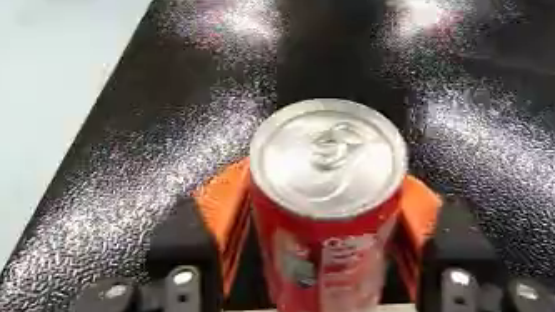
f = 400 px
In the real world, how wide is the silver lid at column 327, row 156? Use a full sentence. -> The silver lid at column 327, row 156 is roughly 0.056 metres across.
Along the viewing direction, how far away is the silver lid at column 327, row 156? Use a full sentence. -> From the viewpoint of this photo, the silver lid at column 327, row 156 is 0.146 metres away.
